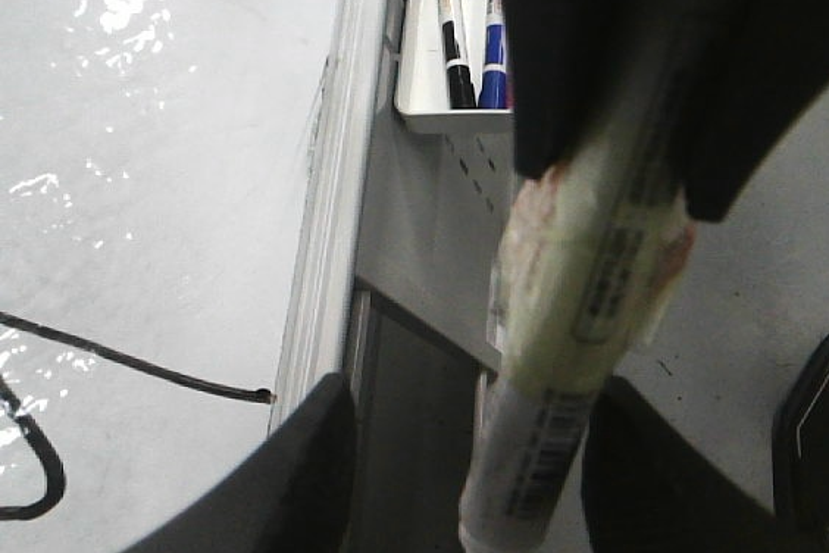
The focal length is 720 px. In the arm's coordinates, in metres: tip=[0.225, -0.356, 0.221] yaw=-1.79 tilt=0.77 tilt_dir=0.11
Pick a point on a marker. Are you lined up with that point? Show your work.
Marker: pixel (462, 96)
Where the gripper would land if it went straight down: (469, 426)
Gap right in the image: about -0.077 m
Gap up in the image: about 0.213 m
Image right, in the arm's axes = (cos(yaw), sin(yaw)) = (cos(-1.79), sin(-1.79)) = (-0.217, -0.976)
Image up, in the arm's axes = (-sin(yaw), cos(yaw)) = (0.976, -0.217)
Move = gap right * image right + gap up * image up = -0.077 * (-0.217, -0.976) + 0.213 * (0.976, -0.217) = (0.225, 0.029) m
Goal = tip + move = (0.225, -0.356) + (0.225, 0.029) = (0.450, -0.327) m
Distance to move = sqrt(0.225^2 + 0.029^2) = 0.227 m
Lined up (within 0.02 m)? 0.227 >= 0.02, so no
